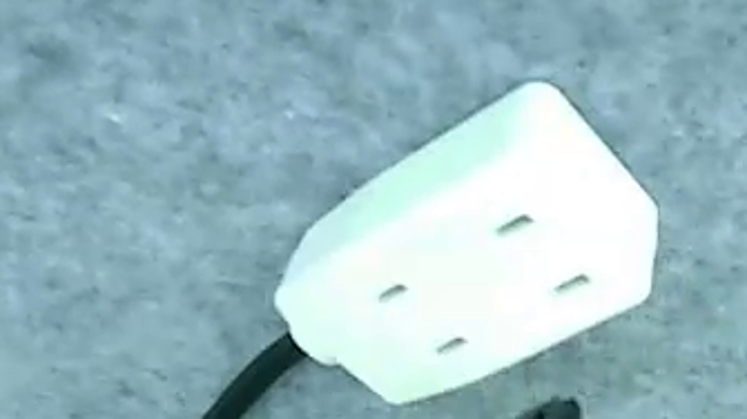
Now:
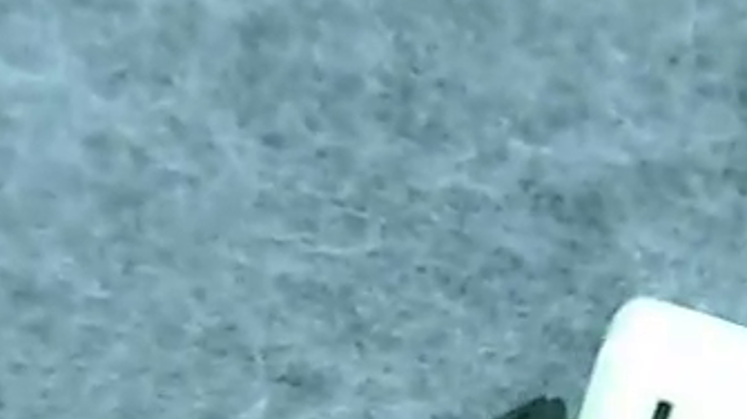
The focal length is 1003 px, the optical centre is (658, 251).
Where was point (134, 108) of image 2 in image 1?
out of view
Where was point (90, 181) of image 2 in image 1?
out of view
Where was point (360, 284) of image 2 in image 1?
out of view
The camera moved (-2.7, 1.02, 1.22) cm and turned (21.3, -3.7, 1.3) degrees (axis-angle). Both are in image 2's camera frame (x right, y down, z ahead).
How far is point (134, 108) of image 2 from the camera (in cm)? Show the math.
Same point in image 1: out of view, so can't triangulate
Depth ≈ 12.3 cm
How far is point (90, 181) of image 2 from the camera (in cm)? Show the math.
Same point in image 1: out of view, so can't triangulate
Depth ≈ 12.5 cm
